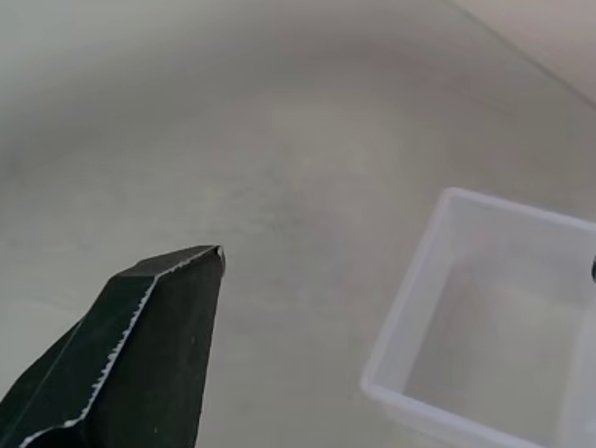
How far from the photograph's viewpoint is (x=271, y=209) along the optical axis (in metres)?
0.307

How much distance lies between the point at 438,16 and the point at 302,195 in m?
0.180

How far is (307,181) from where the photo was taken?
0.319 meters

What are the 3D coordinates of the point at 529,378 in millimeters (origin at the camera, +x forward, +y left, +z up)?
(245, -97, -65)

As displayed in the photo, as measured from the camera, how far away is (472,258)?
0.282 m

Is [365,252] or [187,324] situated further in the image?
[365,252]

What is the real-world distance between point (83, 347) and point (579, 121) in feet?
1.078

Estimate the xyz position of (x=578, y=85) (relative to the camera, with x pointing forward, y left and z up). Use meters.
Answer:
(0.355, -0.173, 0.086)

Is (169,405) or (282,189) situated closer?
(169,405)

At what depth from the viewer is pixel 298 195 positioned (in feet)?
1.025

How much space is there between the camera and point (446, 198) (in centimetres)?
28.0

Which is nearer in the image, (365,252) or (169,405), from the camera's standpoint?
(169,405)

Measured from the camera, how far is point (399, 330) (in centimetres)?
24.0

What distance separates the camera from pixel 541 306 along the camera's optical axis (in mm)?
267

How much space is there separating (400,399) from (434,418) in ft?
0.044

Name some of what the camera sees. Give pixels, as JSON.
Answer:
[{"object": "clear box", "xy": [503, 356]}]

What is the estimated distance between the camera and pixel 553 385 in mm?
242
